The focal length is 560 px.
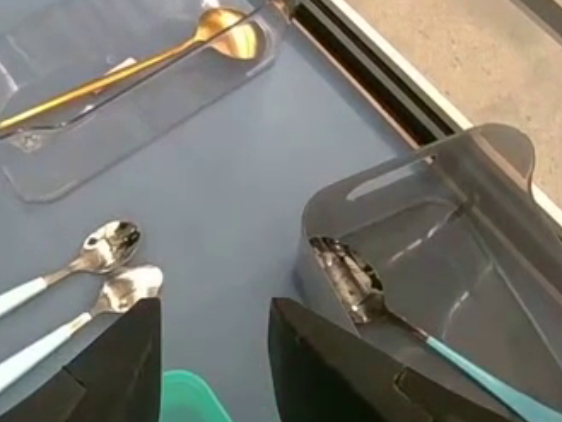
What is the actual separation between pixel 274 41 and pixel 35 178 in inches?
8.09

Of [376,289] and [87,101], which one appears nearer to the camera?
[376,289]

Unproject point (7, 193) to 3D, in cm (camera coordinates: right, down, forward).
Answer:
(-18.7, -1.2, 35.6)

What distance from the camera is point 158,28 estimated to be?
0.423m

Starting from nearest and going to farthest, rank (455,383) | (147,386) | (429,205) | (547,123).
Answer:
(147,386) → (455,383) → (429,205) → (547,123)

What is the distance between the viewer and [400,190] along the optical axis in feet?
1.164

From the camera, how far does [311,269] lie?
33.2 centimetres

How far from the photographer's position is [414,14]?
61.41 inches

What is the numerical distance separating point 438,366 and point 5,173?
0.308 meters

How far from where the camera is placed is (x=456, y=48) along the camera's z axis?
1.534 m

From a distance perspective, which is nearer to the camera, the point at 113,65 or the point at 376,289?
the point at 376,289

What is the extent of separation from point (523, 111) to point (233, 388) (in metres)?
1.346

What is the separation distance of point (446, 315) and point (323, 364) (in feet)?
1.006

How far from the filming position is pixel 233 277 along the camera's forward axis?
360mm

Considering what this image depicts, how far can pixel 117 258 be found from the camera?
0.344 meters

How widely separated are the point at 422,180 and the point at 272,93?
127 mm

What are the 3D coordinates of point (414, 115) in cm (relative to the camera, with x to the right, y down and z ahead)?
(9.0, -6.6, 41.4)

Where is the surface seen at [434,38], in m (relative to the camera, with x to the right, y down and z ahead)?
(0.382, -0.441, 1.539)

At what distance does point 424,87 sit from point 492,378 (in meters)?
0.199

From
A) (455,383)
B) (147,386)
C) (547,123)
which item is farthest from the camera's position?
(547,123)

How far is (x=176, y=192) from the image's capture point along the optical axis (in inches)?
14.80

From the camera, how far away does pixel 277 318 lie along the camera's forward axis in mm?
100
